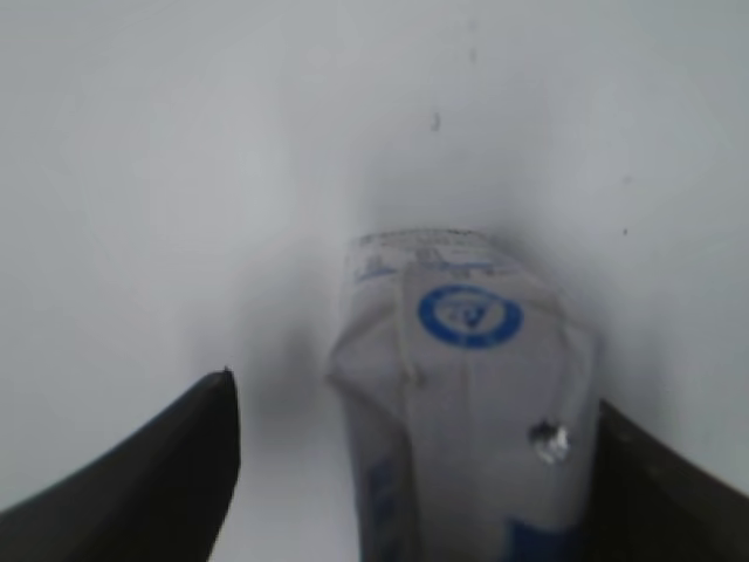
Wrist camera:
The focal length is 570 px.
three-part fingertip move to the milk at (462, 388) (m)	right: 0.010, up: 0.031, back: 0.031
